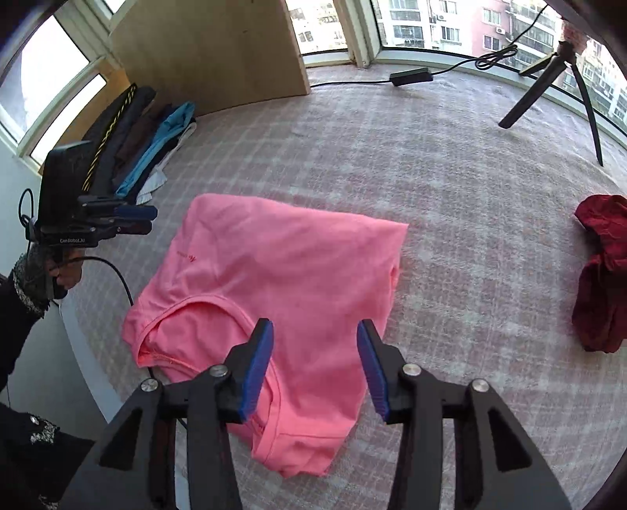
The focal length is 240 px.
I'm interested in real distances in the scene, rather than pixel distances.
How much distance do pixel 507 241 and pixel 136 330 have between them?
39.9 centimetres

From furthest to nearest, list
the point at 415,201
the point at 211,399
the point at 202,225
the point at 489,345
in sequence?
1. the point at 202,225
2. the point at 415,201
3. the point at 489,345
4. the point at 211,399

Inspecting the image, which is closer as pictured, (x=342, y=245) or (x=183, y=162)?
(x=342, y=245)

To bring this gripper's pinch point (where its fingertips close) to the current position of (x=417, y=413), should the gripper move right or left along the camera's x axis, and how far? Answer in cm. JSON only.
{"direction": "right", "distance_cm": 2.9}

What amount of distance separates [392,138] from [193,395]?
0.297 m

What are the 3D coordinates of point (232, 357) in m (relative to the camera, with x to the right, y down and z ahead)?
(-0.032, 0.038, 0.085)

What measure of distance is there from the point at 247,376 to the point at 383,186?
210 millimetres

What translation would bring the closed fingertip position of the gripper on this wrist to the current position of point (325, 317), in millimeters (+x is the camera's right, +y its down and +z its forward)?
(7, 5, 48)

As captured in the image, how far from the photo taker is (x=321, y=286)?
0.606 feet

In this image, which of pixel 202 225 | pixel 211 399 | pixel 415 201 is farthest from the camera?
pixel 202 225

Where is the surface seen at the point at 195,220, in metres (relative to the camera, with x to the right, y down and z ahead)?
(-0.147, -0.050, 0.270)

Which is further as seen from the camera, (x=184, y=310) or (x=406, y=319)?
(x=184, y=310)

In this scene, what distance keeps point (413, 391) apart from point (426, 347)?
0.109m

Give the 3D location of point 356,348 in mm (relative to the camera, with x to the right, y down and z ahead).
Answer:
(30, 62, 162)

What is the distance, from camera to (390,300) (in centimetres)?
17.5

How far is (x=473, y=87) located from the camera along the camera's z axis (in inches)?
9.87

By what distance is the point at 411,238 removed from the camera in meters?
0.196

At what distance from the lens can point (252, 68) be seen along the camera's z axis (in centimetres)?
31.5

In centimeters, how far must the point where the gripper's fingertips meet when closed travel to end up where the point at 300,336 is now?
5.1

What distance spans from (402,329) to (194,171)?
0.385 metres

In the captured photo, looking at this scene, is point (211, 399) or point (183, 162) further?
point (183, 162)

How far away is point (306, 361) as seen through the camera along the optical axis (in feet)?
0.551

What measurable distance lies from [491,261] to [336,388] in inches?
6.42

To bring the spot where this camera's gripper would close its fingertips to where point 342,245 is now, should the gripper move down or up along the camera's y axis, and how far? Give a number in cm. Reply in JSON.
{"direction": "up", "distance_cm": 4.9}

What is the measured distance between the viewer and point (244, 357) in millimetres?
86

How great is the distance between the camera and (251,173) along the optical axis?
295mm

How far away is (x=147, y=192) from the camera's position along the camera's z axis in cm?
37.0
